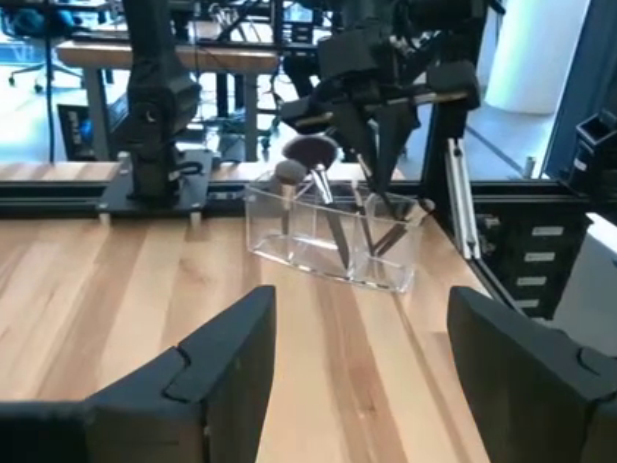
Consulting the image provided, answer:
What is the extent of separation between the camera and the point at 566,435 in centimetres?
6.3

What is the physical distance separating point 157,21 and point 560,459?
561 millimetres

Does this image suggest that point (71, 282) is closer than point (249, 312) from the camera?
No

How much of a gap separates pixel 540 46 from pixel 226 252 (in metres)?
3.451

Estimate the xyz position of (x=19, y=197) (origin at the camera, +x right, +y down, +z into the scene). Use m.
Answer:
(-0.374, -0.045, 0.622)

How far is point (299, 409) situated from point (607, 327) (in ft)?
6.096

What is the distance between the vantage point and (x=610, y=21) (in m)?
2.268

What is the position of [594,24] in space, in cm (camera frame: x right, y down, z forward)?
(147.8, -107.3, 237.8)

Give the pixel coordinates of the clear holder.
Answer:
(334, 238)

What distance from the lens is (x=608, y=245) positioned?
93.13 inches

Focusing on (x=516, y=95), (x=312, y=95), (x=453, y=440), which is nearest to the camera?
(x=453, y=440)

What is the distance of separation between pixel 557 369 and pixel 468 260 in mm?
500

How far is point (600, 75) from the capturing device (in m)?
2.364

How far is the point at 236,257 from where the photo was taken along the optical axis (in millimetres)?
531

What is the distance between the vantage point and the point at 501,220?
649 mm

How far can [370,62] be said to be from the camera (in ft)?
1.332

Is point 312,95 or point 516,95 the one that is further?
point 516,95

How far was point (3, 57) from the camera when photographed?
386.3 cm
